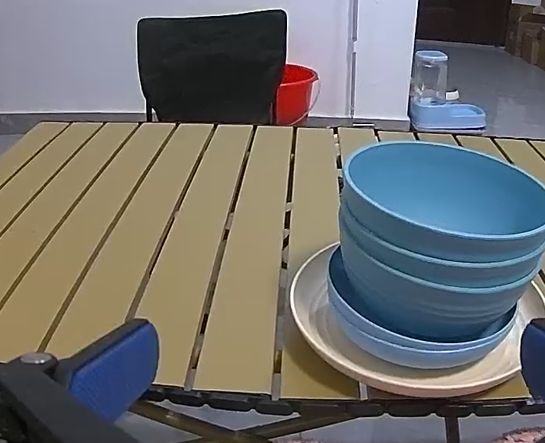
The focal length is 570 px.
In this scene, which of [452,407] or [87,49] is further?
[87,49]

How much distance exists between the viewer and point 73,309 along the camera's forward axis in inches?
17.19

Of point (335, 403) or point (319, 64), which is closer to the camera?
point (335, 403)

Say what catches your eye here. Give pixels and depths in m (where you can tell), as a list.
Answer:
- blue plate (421,350): 0.349 m
- cream plate (314,317): 0.407 m
- slatted wooden table (77,225): 0.556 m
- black chair (211,65): 1.217 m
- red bucket (297,90)

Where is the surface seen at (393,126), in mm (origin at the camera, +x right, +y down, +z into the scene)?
(449, -352, 2069)

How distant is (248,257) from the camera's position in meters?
0.508

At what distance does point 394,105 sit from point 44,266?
5.697ft

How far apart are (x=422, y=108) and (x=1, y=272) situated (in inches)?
71.84

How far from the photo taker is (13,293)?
0.451 m

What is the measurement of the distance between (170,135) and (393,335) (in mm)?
526

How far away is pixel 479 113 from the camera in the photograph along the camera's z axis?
2.077m

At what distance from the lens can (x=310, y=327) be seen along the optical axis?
0.398 meters

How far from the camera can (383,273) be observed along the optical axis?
341 millimetres

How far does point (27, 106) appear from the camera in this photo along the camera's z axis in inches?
84.11

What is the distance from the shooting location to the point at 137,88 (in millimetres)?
2073

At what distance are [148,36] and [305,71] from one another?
0.893 m

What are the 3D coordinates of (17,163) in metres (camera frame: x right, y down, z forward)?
(-0.341, -0.072, 0.702)

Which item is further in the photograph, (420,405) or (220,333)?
(220,333)
